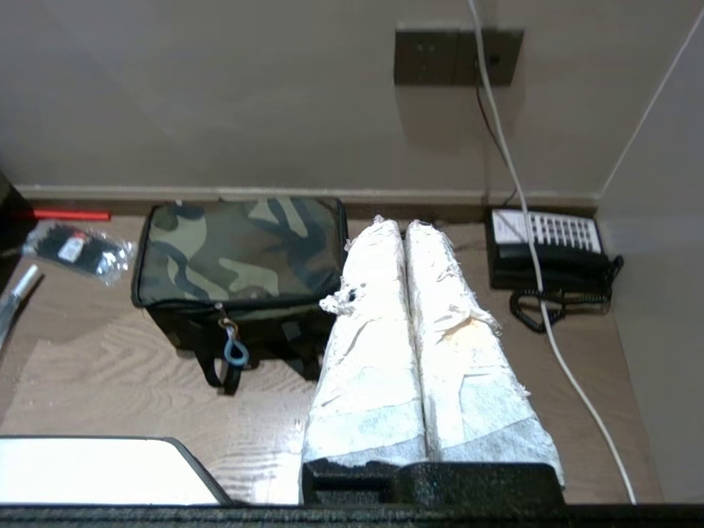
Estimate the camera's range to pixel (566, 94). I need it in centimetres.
73.1 centimetres or so.
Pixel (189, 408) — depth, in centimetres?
Pixel (189, 408) sits about 78.7 centimetres away.
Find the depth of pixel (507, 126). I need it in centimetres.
It's roughly 79.0 centimetres from the lens.
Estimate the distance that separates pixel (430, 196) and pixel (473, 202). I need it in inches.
approx 3.5 inches
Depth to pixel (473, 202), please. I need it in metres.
Its depth is about 0.936 metres.
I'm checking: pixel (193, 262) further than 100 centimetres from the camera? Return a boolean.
False
